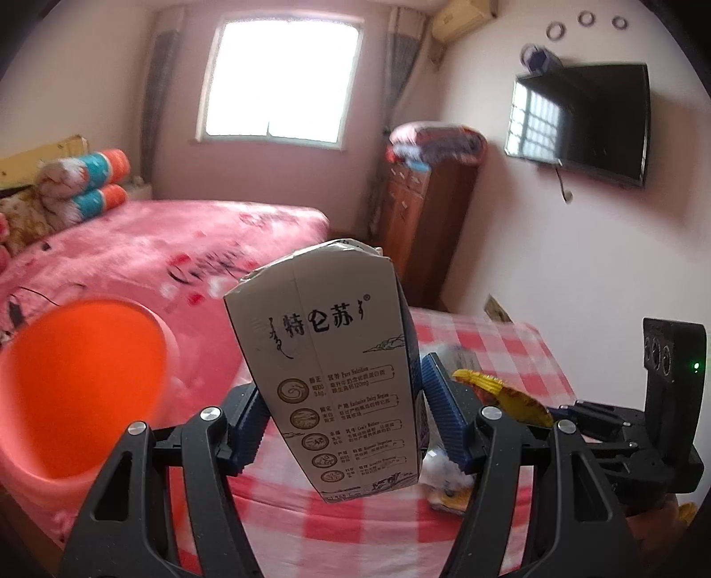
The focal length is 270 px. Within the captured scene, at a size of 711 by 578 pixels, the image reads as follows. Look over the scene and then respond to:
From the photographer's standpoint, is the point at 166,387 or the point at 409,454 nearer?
the point at 409,454

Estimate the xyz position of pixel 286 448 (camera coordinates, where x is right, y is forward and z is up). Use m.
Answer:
(-0.070, 0.254, -0.172)

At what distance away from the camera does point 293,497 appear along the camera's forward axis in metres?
0.206

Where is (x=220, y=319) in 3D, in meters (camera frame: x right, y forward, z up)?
(-0.292, 0.555, -0.064)

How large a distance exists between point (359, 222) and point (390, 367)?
2.508 metres

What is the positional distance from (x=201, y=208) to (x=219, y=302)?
105.4cm

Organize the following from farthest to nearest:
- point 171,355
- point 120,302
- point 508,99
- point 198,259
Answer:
point 508,99 → point 198,259 → point 120,302 → point 171,355

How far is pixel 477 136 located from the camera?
3.987 ft

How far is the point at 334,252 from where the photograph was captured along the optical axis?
0.297ft

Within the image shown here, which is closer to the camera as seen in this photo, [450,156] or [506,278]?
[506,278]

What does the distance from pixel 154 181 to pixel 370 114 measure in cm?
222.9

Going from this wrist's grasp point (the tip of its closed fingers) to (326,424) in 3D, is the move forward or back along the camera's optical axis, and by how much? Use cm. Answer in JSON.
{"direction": "back", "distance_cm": 3.4}

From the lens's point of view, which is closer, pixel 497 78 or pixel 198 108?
pixel 497 78

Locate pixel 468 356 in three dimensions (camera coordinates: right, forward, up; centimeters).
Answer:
(17.8, 38.0, -10.1)

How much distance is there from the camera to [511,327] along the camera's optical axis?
1.797 ft

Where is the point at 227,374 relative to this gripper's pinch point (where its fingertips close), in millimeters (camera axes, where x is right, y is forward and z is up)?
(-220, 303, -114)

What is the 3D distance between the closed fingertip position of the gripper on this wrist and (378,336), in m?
0.042

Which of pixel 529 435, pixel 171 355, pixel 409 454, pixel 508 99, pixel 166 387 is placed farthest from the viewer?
pixel 508 99

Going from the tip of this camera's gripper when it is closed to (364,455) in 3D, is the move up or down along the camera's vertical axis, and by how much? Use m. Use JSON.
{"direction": "down", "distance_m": 0.037}

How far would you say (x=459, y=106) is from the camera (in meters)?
1.543

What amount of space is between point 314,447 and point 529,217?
121.4cm

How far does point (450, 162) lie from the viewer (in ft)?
4.305

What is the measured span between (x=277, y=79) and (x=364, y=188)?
1.402m

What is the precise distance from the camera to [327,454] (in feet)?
0.331

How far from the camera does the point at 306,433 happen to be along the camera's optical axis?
0.096 metres

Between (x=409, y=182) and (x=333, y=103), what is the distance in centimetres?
124.9

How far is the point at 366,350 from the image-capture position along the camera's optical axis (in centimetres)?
9.3
